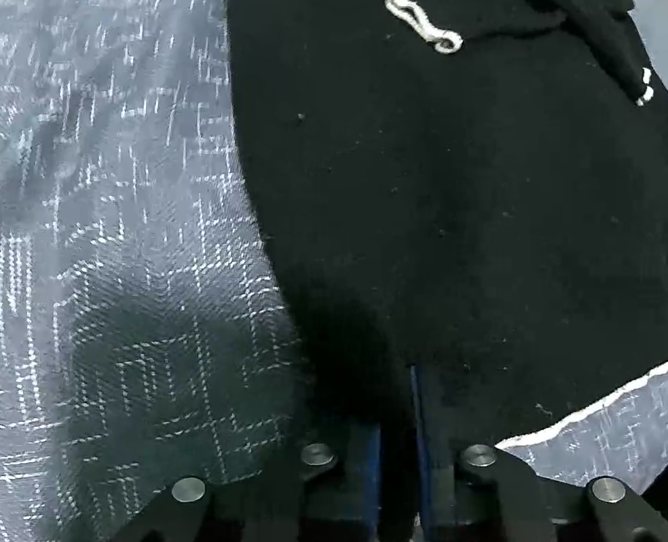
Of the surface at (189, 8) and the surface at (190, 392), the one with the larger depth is the surface at (189, 8).
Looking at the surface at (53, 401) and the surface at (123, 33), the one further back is the surface at (123, 33).
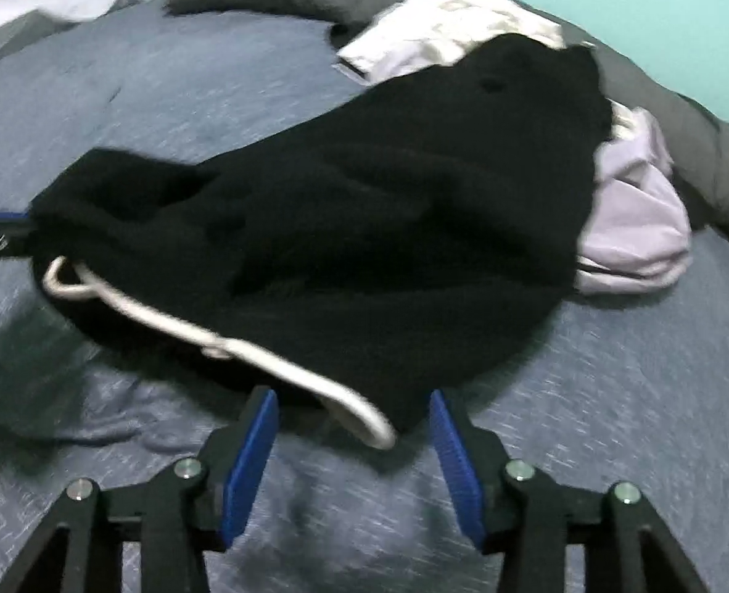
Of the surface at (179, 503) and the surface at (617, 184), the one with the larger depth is the surface at (617, 184).
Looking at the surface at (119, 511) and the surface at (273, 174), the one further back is the surface at (273, 174).
